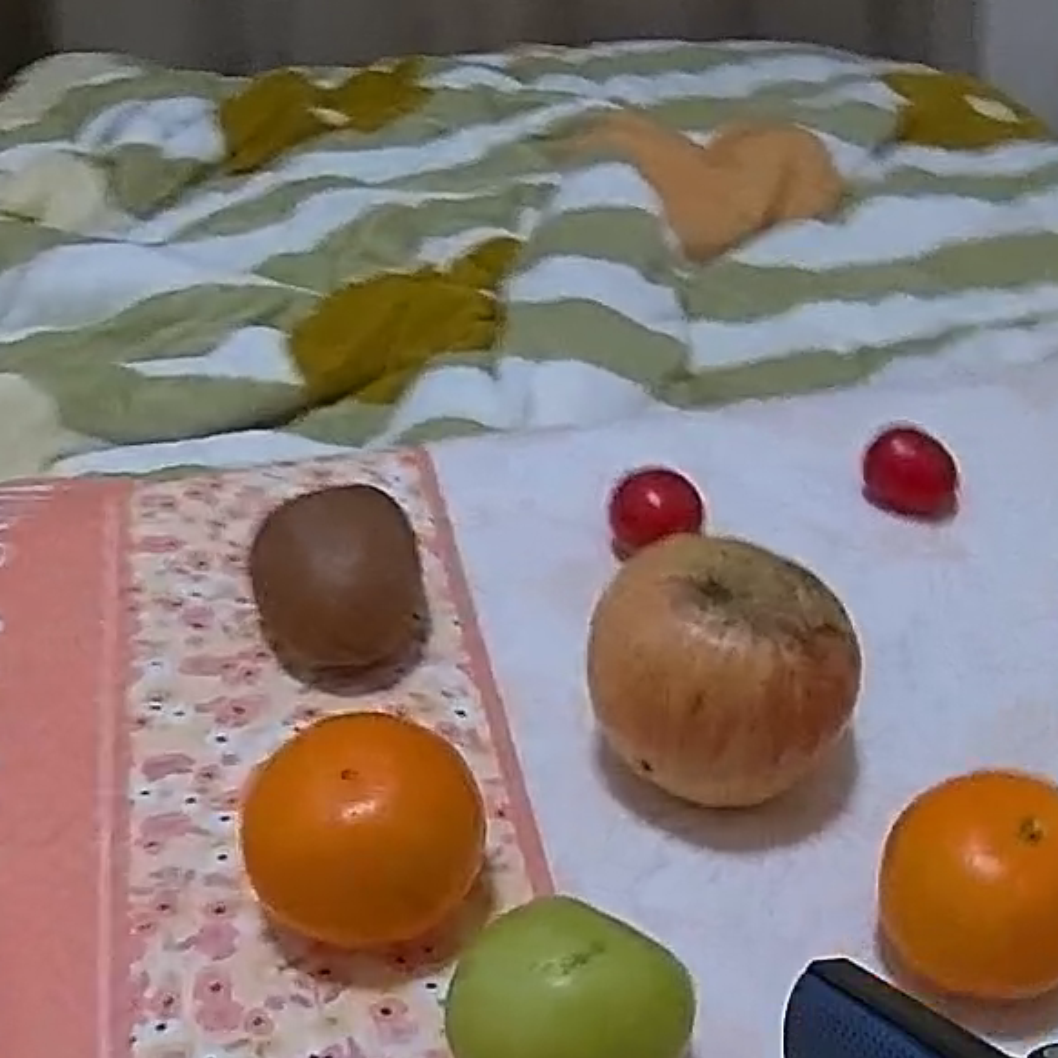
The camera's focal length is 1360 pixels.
If columns are counted from the image's right edge, is the brown kiwi's column number minus the green apple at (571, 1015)'s negative or positive? Answer: positive
Assuming the brown kiwi and the green apple were identical in real size, which would cover fewer pixels, the brown kiwi or the green apple? Answer: the brown kiwi
If someone who confuses left with right were asked to point at the object on the right here, which would they point at, the brown kiwi or the green apple? Answer: the brown kiwi
With only the camera's flash as light, would the brown kiwi receive less flash light than the green apple? Answer: yes
If the photo is rotated 90 degrees clockwise, which ends up farther left: the green apple or the brown kiwi? Answer: the green apple
Scanning the photo bottom row first and moving up, which gets encountered later, the green apple or the brown kiwi? Answer: the brown kiwi
